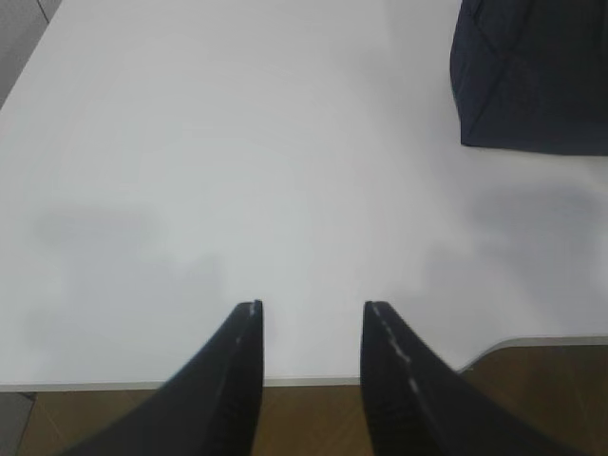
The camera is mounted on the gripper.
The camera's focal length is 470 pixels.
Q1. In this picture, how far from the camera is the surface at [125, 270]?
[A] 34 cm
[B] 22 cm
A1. A

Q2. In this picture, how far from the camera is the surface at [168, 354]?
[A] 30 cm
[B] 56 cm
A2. A

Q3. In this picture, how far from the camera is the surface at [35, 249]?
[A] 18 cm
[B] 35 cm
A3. B

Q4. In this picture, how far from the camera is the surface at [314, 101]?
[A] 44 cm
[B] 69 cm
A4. A

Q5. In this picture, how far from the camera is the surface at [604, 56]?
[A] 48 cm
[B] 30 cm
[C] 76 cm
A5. B

